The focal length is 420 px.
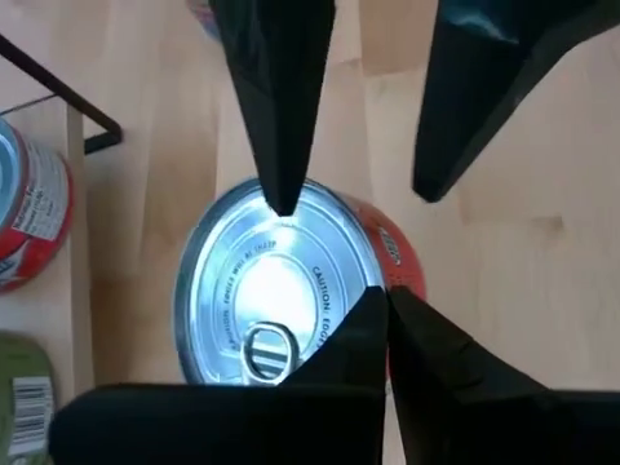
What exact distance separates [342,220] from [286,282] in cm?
2.5

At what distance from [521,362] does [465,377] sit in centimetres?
14.8

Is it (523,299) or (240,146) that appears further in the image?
(240,146)

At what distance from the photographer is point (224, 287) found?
0.133 meters

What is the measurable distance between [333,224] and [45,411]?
0.501 feet

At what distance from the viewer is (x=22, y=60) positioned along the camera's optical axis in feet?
0.728

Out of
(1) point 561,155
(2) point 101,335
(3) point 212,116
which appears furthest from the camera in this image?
(3) point 212,116

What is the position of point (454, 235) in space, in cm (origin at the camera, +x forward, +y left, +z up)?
(20.8, -7.4, -0.2)

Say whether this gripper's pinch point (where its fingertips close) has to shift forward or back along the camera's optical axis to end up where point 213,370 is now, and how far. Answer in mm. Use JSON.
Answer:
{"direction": "forward", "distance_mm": 24}

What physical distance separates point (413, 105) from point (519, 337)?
0.138 meters

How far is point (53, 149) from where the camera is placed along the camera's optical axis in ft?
0.773

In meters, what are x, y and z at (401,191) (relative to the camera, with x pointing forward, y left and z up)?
(0.223, -0.049, 0.022)

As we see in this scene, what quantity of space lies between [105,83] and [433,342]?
0.310 meters

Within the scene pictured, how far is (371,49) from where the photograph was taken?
0.256 metres

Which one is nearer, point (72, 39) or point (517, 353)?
point (517, 353)

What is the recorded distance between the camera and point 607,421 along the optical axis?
33 millimetres

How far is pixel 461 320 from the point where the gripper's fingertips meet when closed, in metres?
0.105

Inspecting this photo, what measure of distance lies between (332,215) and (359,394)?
0.084m

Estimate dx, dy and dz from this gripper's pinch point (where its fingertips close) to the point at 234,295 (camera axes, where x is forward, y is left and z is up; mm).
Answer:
(23, 43, 1)

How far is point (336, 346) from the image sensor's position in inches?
2.85

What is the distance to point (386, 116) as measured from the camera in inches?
9.41

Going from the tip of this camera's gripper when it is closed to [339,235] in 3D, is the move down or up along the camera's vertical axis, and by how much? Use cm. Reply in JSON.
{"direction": "up", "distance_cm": 1.9}

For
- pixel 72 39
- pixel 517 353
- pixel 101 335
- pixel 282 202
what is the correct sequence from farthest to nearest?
pixel 72 39, pixel 101 335, pixel 517 353, pixel 282 202

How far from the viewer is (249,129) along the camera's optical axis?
0.095 metres

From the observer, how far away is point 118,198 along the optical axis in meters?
0.271

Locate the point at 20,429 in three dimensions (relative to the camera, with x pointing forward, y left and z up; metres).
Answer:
(0.170, 0.111, -0.076)
